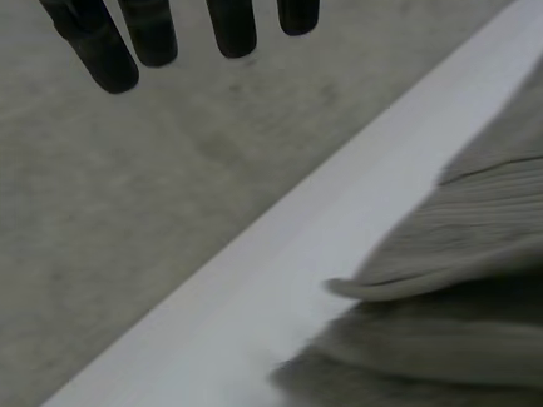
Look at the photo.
Depth reading at the point at x=113, y=271? 23.0 inches
Tell me by how much the point at x=87, y=249 is farther from the camera than the point at x=235, y=373. 8.9 inches
What is the depth value of the point at x=179, y=69? 24.3 inches
How far is the point at x=57, y=40 from me, looking through this camera? 22.3 inches
Range to the point at x=295, y=46? 26.7 inches
Please report the distance between the lens and the point at x=154, y=298. 23.7 inches
The point at x=154, y=298 is how far from the point at x=57, y=40? 12.3 inches
